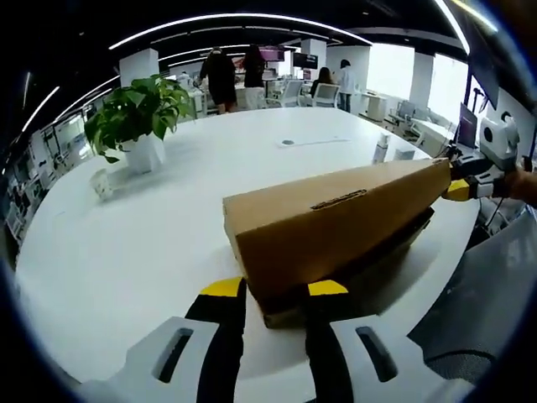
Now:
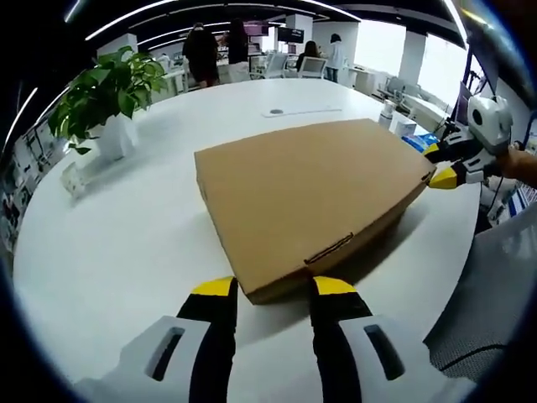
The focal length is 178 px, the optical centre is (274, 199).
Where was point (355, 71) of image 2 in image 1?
[367, 97]
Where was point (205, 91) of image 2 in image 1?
[224, 117]
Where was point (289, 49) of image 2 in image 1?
[304, 74]
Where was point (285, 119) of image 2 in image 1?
[296, 150]
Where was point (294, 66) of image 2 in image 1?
[309, 92]
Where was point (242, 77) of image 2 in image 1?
[259, 102]
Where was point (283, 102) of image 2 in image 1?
[295, 132]
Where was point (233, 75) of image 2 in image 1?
[250, 100]
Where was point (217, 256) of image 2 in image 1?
[233, 257]
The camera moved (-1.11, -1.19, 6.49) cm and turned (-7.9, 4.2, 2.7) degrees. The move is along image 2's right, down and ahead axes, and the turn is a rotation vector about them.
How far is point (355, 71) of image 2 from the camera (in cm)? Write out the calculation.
In image 1: (367, 97)
Lens distortion: too large to triangulate
Depth by eye ≈ 346.9 cm
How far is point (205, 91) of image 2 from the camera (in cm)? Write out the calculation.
In image 1: (224, 117)
Lens distortion: too large to triangulate
Depth by eye ≈ 74.1 cm
